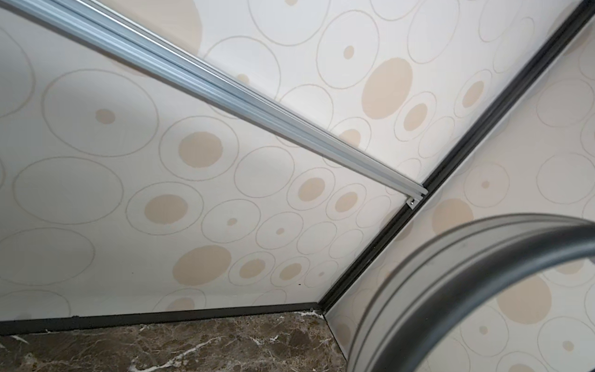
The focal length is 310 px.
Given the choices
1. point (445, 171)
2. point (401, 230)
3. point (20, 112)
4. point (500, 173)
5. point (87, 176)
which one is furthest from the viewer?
point (401, 230)

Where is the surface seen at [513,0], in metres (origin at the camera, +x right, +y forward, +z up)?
(0.386, 0.530, 0.310)

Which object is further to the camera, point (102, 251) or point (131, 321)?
point (131, 321)

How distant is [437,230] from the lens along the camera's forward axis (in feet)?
2.450

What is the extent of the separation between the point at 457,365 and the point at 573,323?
25.4 centimetres

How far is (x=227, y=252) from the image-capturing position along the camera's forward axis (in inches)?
25.15

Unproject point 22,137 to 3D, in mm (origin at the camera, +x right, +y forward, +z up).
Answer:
(-282, 392, 44)

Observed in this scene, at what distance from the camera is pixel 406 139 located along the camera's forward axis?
647 mm

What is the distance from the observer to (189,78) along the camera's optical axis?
0.382m

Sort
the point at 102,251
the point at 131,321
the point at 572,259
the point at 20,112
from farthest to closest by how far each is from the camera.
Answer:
the point at 131,321, the point at 102,251, the point at 20,112, the point at 572,259

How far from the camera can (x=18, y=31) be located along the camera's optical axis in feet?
1.115

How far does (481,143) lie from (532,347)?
44.2cm

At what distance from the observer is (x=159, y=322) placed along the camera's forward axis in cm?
61.1

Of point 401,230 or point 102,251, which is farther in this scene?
point 401,230

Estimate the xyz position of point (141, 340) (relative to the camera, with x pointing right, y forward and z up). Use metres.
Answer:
(-0.256, 0.562, -0.245)

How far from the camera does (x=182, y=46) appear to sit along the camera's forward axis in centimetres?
39.2

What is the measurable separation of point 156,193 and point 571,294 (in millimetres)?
758

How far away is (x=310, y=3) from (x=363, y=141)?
252 millimetres

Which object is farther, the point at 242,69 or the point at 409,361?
the point at 242,69

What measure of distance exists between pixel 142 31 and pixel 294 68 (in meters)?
0.179

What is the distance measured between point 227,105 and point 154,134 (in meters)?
0.106

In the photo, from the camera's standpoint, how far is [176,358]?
22.25 inches

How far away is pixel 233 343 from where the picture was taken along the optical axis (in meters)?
0.646
